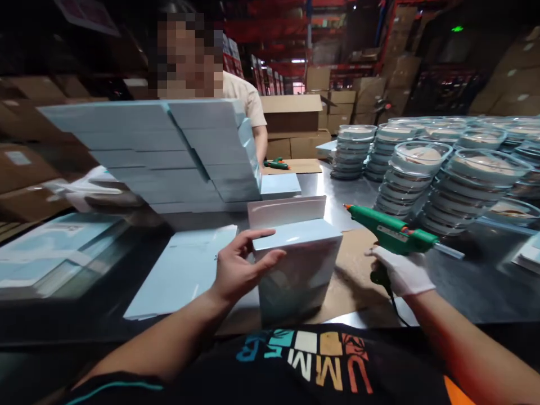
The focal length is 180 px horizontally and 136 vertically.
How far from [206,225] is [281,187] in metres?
0.48

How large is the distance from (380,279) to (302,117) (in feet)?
7.26

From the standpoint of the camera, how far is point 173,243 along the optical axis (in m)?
0.62

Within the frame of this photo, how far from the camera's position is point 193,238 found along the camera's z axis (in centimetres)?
62.5

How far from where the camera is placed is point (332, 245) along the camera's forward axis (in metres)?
0.27

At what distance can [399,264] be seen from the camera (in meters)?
0.25

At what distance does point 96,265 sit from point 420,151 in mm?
1027

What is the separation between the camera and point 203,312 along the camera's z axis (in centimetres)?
24.9

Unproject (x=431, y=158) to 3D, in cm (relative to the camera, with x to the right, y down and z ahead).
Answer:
(40.6, -15.0, 39.1)

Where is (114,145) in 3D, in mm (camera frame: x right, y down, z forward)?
(-400, -198, 551)

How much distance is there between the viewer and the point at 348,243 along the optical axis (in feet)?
1.67

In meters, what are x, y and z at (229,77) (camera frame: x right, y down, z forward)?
(-0.167, -0.710, 0.817)

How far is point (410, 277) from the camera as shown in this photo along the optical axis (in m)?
0.24

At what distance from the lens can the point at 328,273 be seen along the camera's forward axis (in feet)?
0.99

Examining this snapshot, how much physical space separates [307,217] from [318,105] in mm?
2031

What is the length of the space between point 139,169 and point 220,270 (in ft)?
1.72

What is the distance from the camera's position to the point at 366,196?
790 mm

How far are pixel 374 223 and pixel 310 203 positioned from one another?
0.437ft
